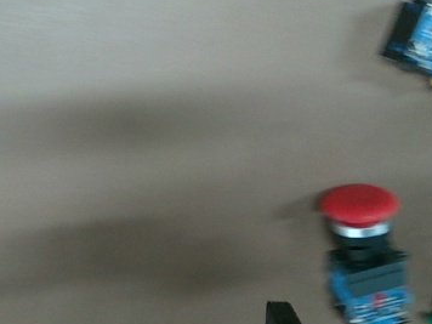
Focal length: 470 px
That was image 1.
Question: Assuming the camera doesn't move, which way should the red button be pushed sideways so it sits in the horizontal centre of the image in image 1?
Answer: left

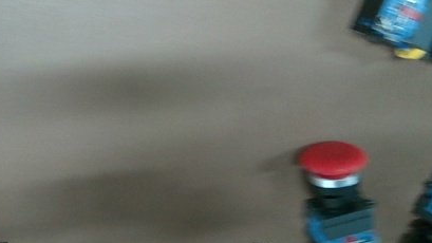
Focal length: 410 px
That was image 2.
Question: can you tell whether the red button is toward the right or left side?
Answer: right

